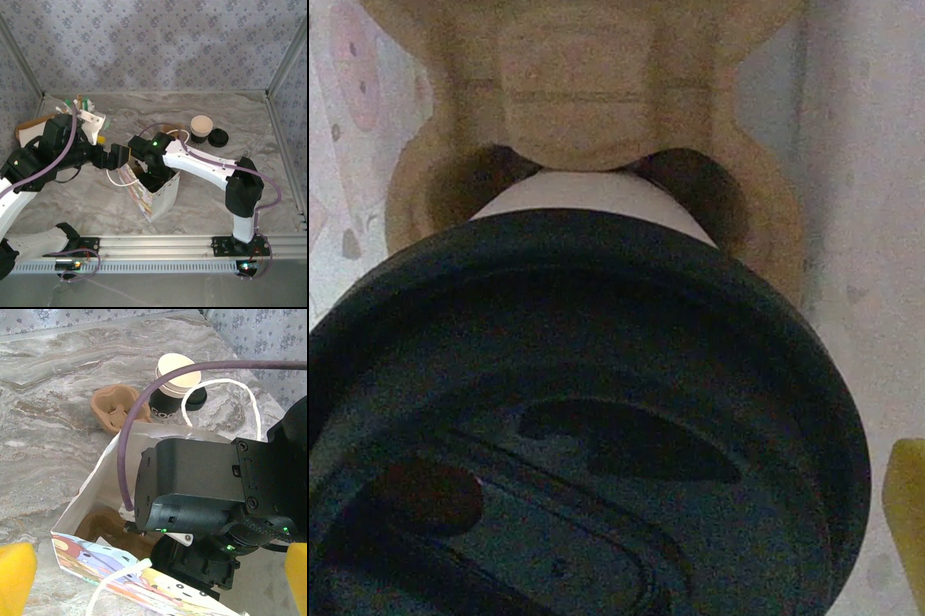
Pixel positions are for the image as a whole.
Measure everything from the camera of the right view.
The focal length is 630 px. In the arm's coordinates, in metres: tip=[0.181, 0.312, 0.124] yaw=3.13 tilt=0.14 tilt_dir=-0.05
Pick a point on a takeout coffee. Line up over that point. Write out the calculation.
Takeout coffee: at (564, 427)
Where the gripper would land: (604, 473)
Error right in the image ≈ -0.003 m
Error up in the image ≈ 0.018 m
Image right, in the arm's axes = (cos(yaw), sin(yaw)) = (cos(3.13), sin(3.13)) = (-1.000, 0.012)
Image up, in the arm's axes = (-sin(yaw), cos(yaw)) = (-0.012, -1.000)
Move = error right × image right + error up × image up = -0.003 × (-1.000, 0.012) + 0.018 × (-0.012, -1.000) = (0.003, -0.018) m
New position = tip + move = (0.181, 0.312) + (0.003, -0.018) = (0.184, 0.294) m
Distance to move = √(0.003² + (-0.018)²) = 0.018 m
Lined up already (within 0.02 m)? 0.018 < 0.02, so yes
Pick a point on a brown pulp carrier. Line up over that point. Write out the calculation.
Brown pulp carrier: at (564, 41)
Where the gripper would land: (604, 473)
Error right in the image ≈ -0.016 m
Error up in the image ≈ 0.053 m
Image right, in the arm's axes = (cos(yaw), sin(yaw)) = (cos(3.13), sin(3.13)) = (-1.000, 0.012)
Image up, in the arm's axes = (-sin(yaw), cos(yaw)) = (-0.012, -1.000)
Move = error right × image right + error up × image up = -0.016 × (-1.000, 0.012) + 0.053 × (-0.012, -1.000) = (0.015, -0.053) m
New position = tip + move = (0.181, 0.312) + (0.015, -0.053) = (0.196, 0.259) m
Distance to move = √(0.015² + (-0.053)²) = 0.055 m
Lined up already (within 0.02 m)? 0.055 ≥ 0.02, so no
